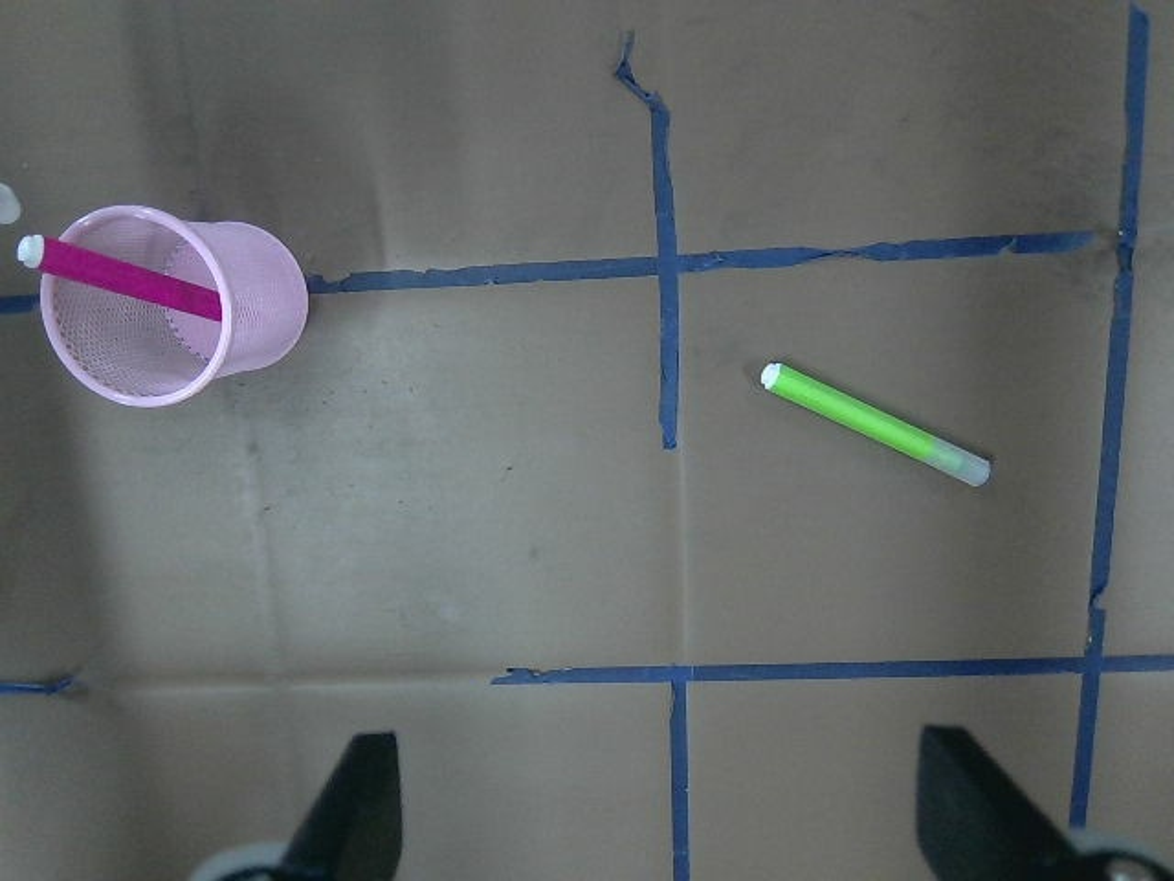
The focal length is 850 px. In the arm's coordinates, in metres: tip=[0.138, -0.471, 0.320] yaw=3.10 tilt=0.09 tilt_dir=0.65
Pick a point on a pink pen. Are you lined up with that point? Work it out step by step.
Pink pen: at (59, 257)
Where the gripper would land: (654, 456)
Offset right in the picture ~ -0.256 m
Offset up in the picture ~ 0.107 m
Picture right, in the arm's axes = (cos(yaw), sin(yaw)) = (cos(3.10), sin(3.10)) = (-0.999, 0.042)
Picture up, in the arm's axes = (-sin(yaw), cos(yaw)) = (-0.042, -0.999)
Move = offset right * picture right + offset up * picture up = -0.256 * (-0.999, 0.042) + 0.107 * (-0.042, -0.999) = (0.251, -0.118) m
Target = tip + move = (0.138, -0.471) + (0.251, -0.118) = (0.389, -0.589) m
Length of the move = sqrt(0.251**2 + (-0.118)**2) = 0.277 m
Lined up (within 0.02 m)? 0.277 >= 0.02, so no
